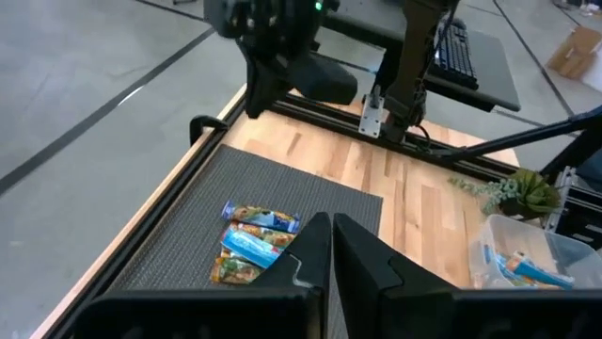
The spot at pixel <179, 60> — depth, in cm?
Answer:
238 centimetres.
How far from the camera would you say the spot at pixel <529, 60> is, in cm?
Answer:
375 centimetres.
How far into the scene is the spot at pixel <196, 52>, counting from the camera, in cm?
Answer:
252 centimetres.
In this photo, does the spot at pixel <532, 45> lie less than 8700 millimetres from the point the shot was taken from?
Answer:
Yes.
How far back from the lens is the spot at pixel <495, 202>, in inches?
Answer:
26 inches.
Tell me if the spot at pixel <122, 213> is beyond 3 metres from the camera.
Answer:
No.
